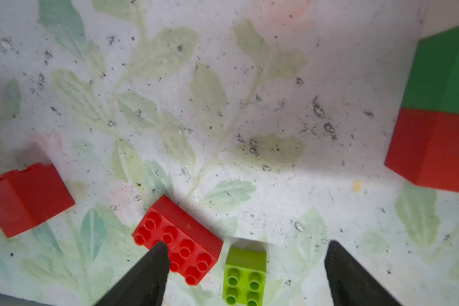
Gripper needs clearance from the red flat brick at [177, 237]. Right or left?
Answer: Right.
Horizontally, relative to the red flat brick at [177, 237], is the lime brick at [246, 270] left or right in the picture?
Answer: Right.
